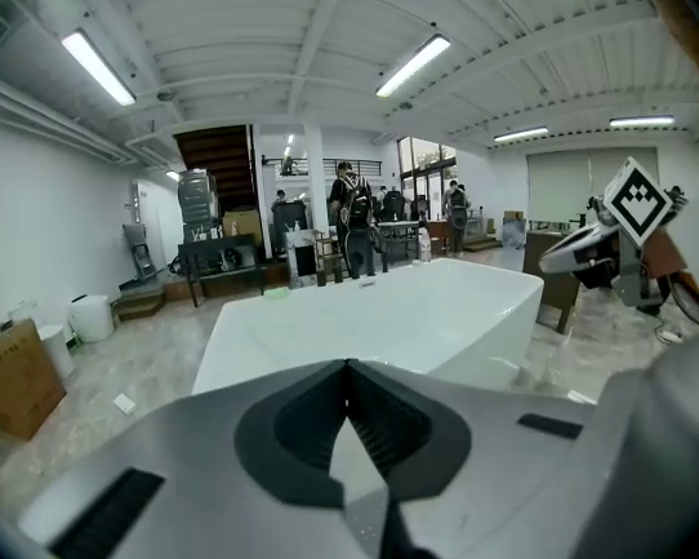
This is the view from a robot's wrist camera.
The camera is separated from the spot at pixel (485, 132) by 303.4 centimetres.
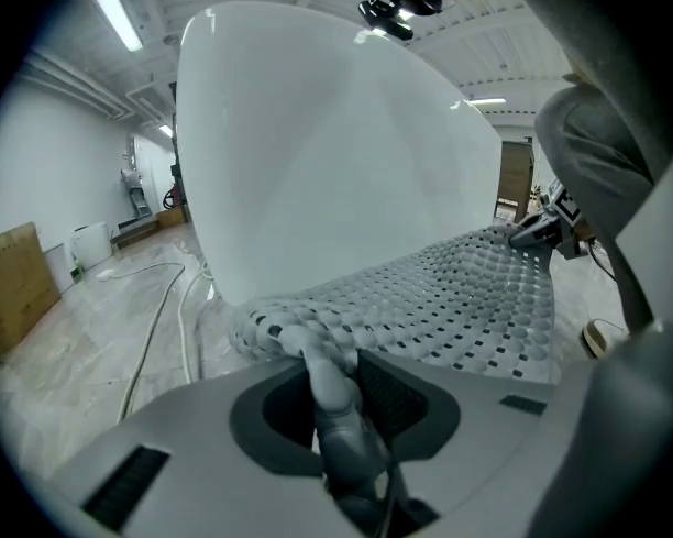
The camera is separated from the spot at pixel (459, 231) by 54.4 centimetres.
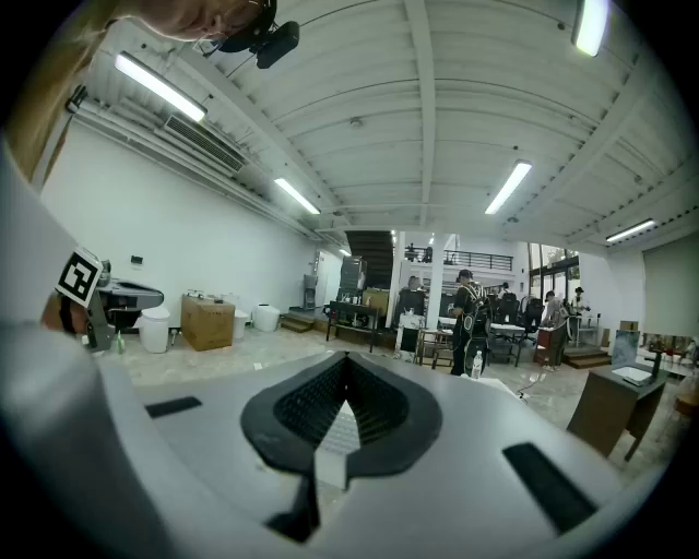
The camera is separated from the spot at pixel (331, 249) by 607.9 centimetres.
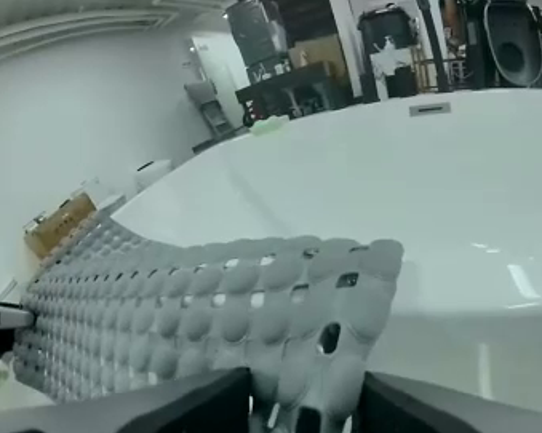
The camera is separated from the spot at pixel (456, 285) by 51.5 centimetres.
